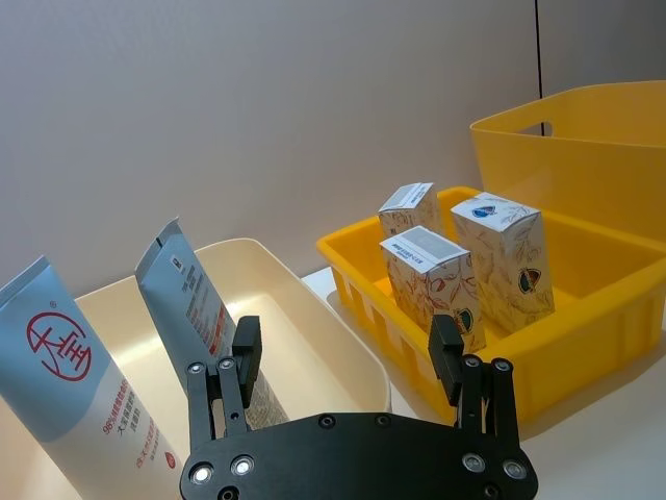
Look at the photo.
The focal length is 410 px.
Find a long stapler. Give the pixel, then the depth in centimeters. not in frame
Find the depth of the cartons at <500, 261>. (Unit: centimeters) roughly 28.8 cm
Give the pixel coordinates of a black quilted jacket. not found
